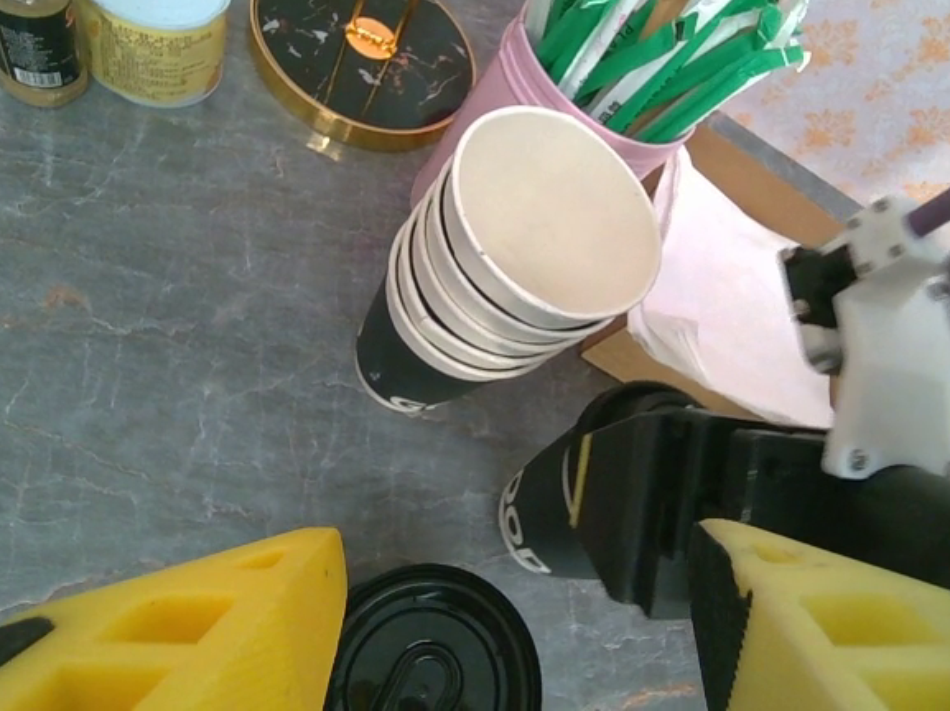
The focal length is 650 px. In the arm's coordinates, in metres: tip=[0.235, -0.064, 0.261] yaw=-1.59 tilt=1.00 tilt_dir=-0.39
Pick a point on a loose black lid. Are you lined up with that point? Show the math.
Loose black lid: pixel (433, 645)
Where the gripper would land if it went straight down: (248, 608)
Error right in the picture ~ 0.064 m
Error up in the picture ~ -0.015 m
Picture right, in the arm's axes = (cos(yaw), sin(yaw)) = (cos(-1.59), sin(-1.59)) = (-0.019, -1.000)
Picture up, in the arm's axes = (-sin(yaw), cos(yaw)) = (1.000, -0.019)
Move = error right * picture right + error up * picture up = 0.064 * (-0.019, -1.000) + (-0.015) * (1.000, -0.019) = (-0.016, -0.064) m
Target = tip + move = (0.235, -0.064) + (-0.016, -0.064) = (0.219, -0.128) m
Length of the move = sqrt((-0.016)**2 + (-0.064)**2) = 0.066 m
Lined up (within 0.02 m)? 0.066 >= 0.02, so no
